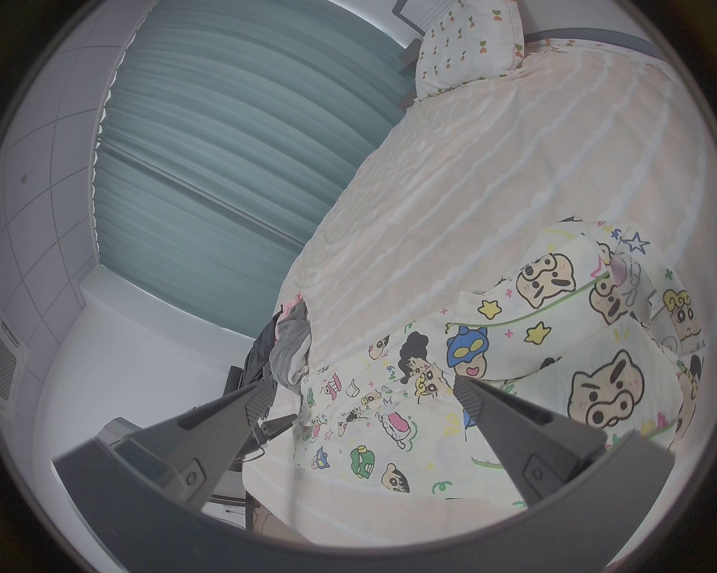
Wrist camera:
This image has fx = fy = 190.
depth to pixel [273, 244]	62.4in
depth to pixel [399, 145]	25.9in
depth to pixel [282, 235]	61.0in
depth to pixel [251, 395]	2.8in
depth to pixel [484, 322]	6.3in
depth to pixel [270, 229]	58.9in
